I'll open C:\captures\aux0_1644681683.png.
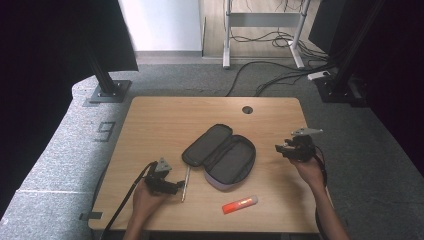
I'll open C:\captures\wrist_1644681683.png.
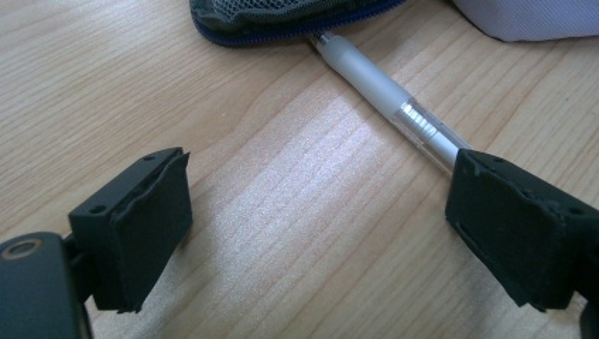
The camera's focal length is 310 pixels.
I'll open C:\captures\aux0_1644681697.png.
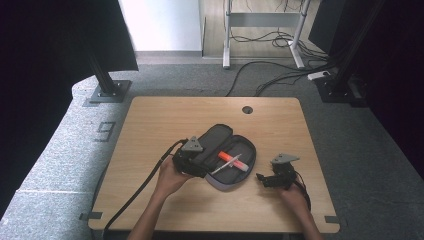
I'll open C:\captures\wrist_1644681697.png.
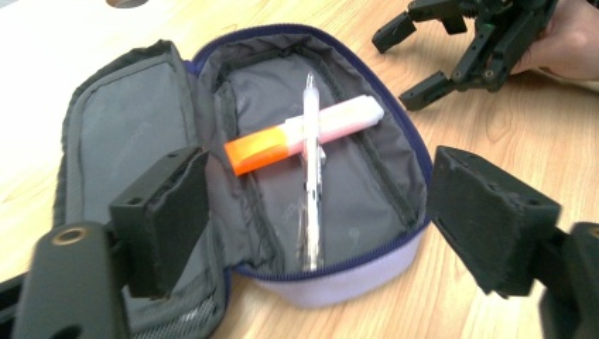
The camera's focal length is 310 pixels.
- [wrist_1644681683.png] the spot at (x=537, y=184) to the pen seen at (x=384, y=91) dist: 57mm
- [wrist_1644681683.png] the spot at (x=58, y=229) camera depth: 98mm
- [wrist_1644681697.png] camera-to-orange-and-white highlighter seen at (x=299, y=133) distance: 217mm
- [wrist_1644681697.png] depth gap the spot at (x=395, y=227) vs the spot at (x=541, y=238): 131mm
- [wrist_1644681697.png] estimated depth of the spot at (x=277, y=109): 257mm
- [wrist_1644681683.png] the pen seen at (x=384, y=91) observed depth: 109mm
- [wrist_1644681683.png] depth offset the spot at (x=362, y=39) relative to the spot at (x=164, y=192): 56mm
